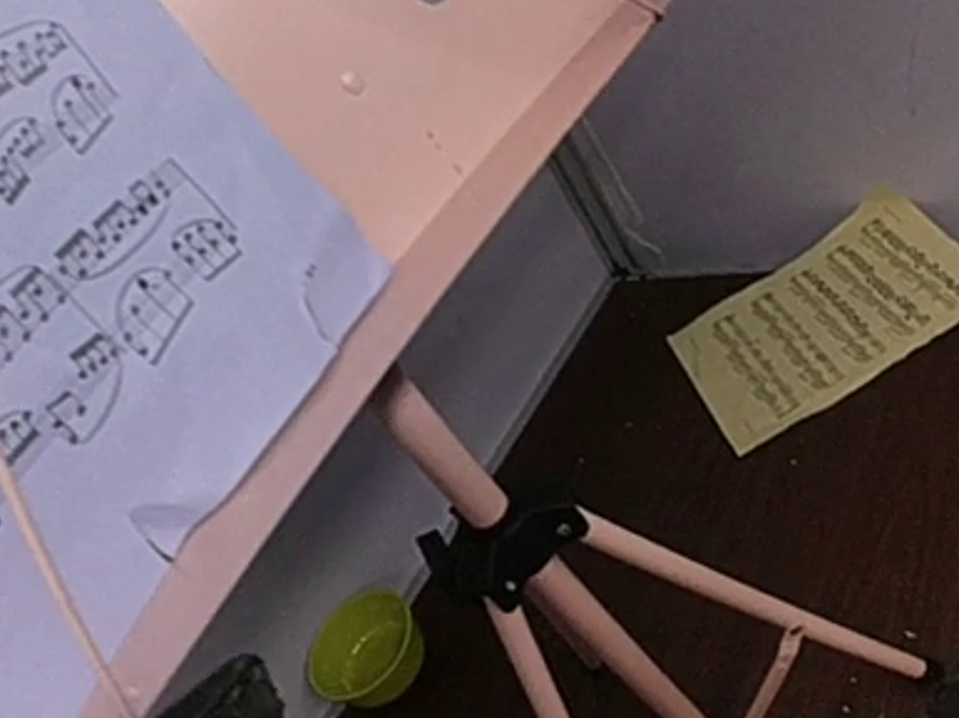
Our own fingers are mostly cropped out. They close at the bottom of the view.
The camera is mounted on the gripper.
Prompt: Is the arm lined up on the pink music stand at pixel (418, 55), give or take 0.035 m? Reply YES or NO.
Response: NO

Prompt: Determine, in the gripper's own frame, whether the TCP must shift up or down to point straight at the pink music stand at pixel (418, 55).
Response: It's up.

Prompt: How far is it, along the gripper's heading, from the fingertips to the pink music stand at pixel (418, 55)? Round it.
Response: Roughly 8 in ahead of the tips.

